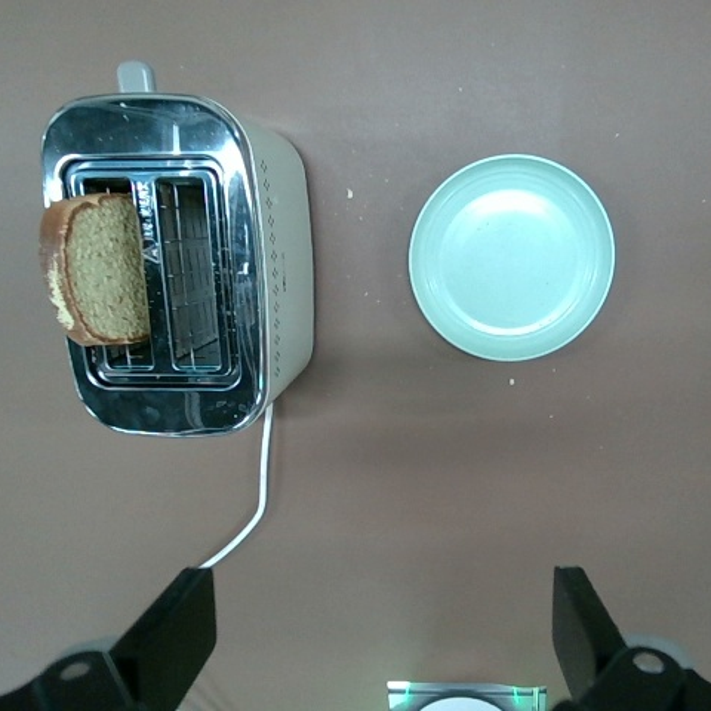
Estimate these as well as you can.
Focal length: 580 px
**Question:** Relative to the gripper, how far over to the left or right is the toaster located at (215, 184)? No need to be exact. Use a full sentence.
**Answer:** The side offset from the fingertips to the toaster works out to 13 cm left.

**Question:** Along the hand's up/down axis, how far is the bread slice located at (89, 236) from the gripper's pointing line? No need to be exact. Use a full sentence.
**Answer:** The up/down move of the end effector in its own frame that lines it up with the bread slice located at (89, 236) is 13 cm up.

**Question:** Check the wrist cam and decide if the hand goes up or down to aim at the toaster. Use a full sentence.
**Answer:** In my own camera frame, to point at the toaster I have to go up.

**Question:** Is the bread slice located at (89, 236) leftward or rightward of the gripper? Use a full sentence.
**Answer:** Aligning the TCP with the bread slice located at (89, 236) requires a shift to the left.

